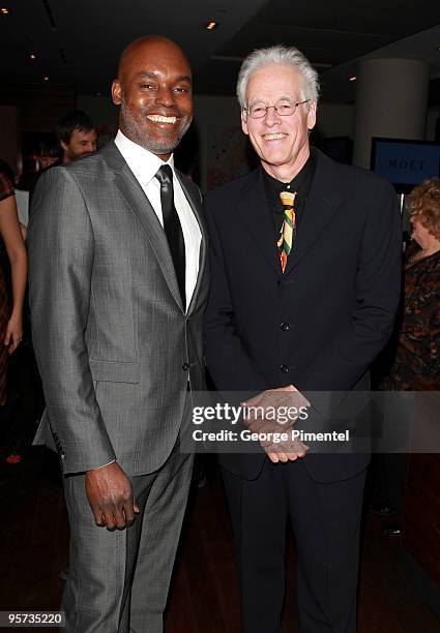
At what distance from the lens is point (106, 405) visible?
5.04 feet

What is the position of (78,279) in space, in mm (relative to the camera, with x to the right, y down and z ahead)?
(-330, -86, 1409)

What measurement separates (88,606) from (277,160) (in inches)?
50.6

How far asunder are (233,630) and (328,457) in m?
1.06

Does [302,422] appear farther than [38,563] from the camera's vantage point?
No

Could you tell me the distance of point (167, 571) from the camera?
1.84 meters

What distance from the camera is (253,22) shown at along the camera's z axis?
6859 mm

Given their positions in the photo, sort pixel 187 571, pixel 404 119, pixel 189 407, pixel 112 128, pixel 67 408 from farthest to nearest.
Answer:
pixel 112 128, pixel 404 119, pixel 187 571, pixel 189 407, pixel 67 408

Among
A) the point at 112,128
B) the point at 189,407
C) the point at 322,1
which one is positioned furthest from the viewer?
the point at 112,128

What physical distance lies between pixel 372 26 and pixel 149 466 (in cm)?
683

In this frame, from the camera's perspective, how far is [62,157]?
11.4ft

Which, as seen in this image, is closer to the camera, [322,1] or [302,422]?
[302,422]

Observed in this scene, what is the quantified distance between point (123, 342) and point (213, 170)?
491 inches

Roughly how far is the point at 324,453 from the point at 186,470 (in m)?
0.41

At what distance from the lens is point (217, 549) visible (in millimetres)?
2941

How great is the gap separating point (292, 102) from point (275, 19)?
5756 mm

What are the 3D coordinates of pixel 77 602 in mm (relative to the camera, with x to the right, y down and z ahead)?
(-376, 753, 1593)

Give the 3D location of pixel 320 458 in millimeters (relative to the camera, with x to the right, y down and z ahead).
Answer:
(284, 403, 1715)

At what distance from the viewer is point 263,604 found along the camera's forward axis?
1910 mm

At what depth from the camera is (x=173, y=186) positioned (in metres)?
1.71

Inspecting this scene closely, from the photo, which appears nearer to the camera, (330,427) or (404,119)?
(330,427)

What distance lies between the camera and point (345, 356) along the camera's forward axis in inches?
64.9

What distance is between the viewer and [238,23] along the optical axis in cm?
699
